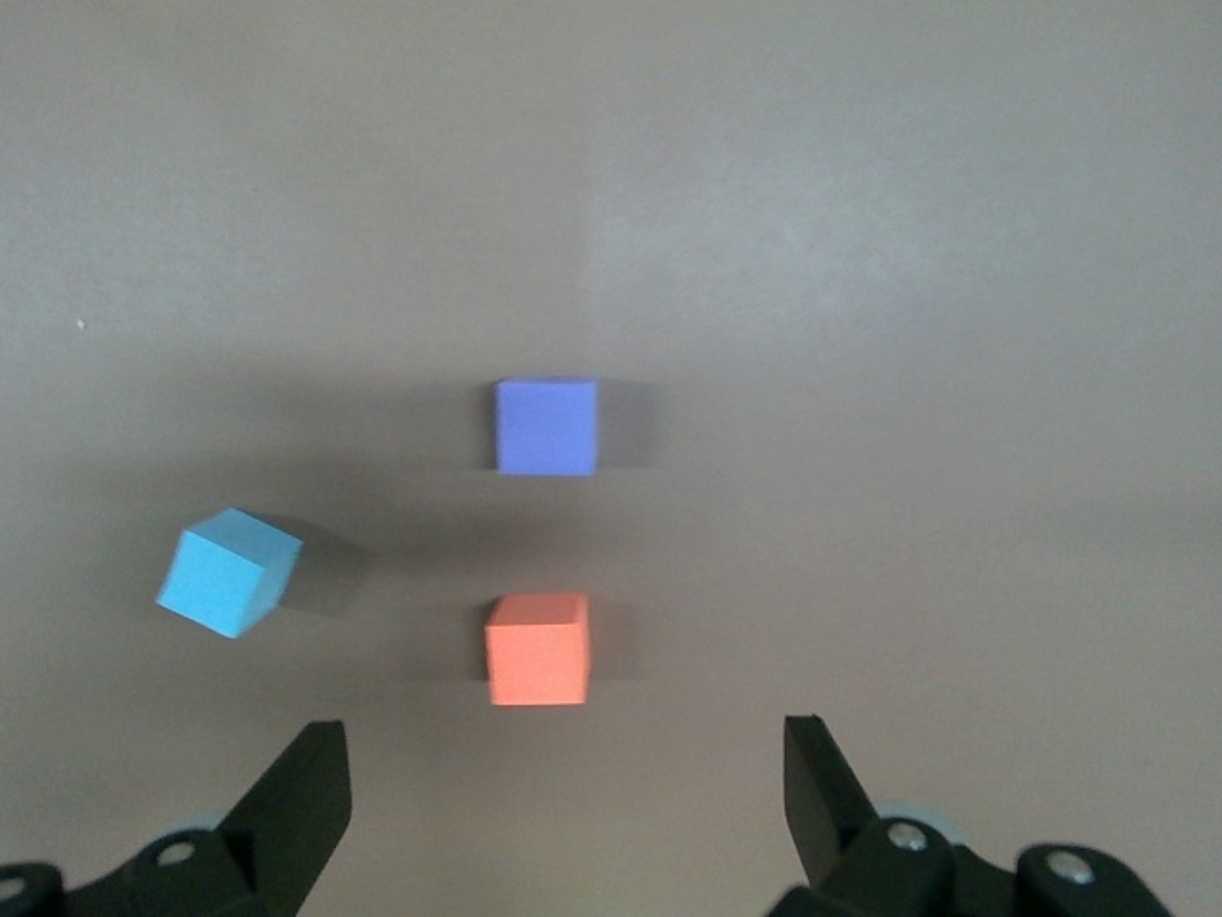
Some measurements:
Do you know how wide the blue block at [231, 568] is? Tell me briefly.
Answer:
Best guess: 8.0 cm.
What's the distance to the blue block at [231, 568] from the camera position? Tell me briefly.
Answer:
50.1 cm.
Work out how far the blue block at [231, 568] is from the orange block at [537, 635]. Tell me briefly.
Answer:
Around 21.3 cm, point to point.
